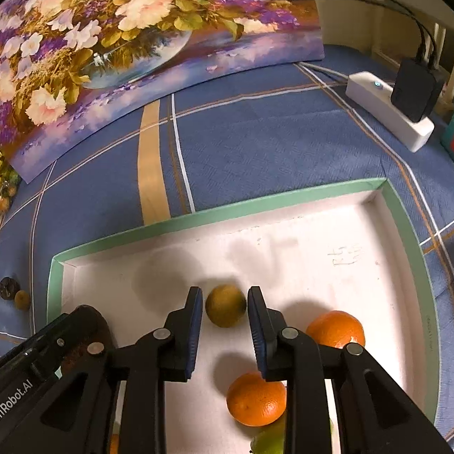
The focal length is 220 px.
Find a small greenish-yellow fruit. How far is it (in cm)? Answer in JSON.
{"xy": [226, 304], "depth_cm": 11.6}
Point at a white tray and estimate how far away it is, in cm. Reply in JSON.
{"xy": [322, 248], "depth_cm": 14.0}
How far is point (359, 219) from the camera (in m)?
0.14
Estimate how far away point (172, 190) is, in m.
0.18
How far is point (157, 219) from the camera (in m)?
0.18
